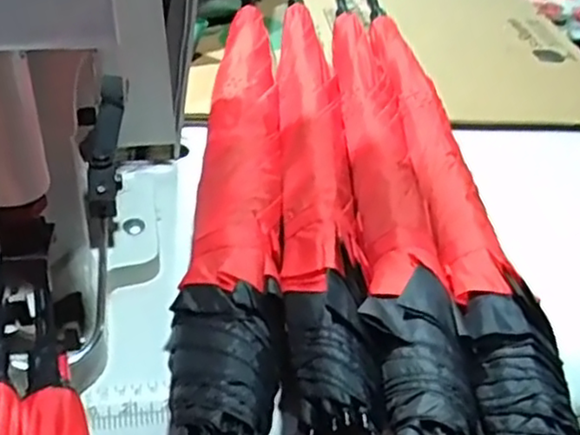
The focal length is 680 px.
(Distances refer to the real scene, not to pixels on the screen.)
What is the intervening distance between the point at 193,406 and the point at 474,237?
0.770ft

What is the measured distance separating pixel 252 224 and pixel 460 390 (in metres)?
0.184

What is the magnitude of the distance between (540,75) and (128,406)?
0.644 metres

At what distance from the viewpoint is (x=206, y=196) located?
516mm

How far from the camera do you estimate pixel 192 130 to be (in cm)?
64.6

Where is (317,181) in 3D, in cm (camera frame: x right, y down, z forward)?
(2.1, -2.8, 51.7)

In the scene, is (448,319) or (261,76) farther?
(261,76)

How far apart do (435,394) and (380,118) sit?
0.945ft

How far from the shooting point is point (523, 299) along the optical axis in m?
0.418

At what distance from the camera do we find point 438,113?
23.77 inches

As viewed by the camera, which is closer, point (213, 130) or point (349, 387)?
point (349, 387)

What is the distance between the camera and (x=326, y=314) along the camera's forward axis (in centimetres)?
41.1

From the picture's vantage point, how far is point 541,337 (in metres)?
0.406

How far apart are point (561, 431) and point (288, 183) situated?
0.266 metres

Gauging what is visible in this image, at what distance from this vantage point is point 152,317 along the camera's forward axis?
0.473 metres

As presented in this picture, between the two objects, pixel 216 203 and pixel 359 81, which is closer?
pixel 216 203

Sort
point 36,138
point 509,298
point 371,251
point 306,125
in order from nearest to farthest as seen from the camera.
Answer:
point 36,138
point 509,298
point 371,251
point 306,125

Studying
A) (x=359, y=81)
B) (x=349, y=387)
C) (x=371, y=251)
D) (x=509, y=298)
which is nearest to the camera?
(x=349, y=387)

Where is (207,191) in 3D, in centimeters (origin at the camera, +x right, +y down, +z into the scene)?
(-6.4, -2.0, 52.0)

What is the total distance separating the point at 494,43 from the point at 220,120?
480 millimetres

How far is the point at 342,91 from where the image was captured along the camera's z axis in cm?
66.1

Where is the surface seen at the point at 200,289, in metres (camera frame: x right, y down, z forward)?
(-0.057, 0.046, 0.427)

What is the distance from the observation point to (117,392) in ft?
1.387
